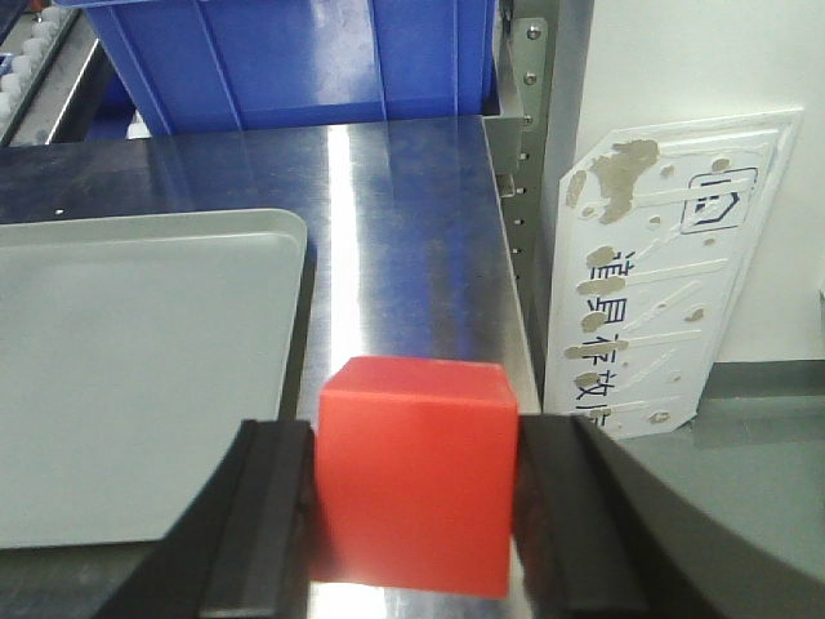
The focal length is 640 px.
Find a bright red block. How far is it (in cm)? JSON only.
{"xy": [417, 471], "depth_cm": 10.1}
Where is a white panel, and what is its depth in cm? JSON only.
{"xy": [670, 258], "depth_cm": 94.1}
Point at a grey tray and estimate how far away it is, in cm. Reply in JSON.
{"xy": [129, 375], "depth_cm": 36.8}
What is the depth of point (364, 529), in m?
0.103
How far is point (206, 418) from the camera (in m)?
0.344
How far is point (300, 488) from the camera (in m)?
0.093
